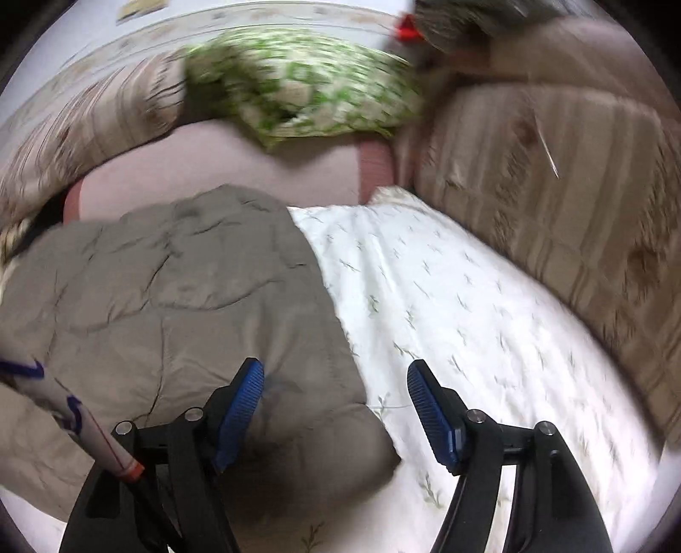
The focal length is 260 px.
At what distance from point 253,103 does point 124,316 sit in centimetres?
42.7

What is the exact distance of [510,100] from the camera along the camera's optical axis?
28.1cm

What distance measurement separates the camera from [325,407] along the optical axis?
103 mm

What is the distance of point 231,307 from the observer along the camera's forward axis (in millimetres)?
140

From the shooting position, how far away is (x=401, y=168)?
1.777 ft

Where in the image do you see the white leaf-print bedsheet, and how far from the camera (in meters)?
[460,298], 0.281 meters

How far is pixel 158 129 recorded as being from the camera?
35.9 centimetres

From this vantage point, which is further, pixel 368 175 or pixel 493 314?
pixel 368 175

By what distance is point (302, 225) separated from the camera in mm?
411

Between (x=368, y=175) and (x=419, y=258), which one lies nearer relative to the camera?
(x=419, y=258)

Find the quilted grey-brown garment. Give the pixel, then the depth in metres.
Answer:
(170, 294), 0.142 metres

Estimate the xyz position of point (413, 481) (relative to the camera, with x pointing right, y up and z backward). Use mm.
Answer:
(49, -119, -129)

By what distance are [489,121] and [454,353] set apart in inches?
16.58

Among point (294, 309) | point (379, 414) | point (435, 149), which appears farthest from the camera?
point (435, 149)

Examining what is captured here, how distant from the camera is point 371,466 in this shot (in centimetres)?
9.3

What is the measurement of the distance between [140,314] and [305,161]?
0.430 m

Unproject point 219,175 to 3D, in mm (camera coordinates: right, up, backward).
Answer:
(-218, 220, -419)

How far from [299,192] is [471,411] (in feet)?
1.595

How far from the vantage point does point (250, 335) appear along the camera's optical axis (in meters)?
0.125
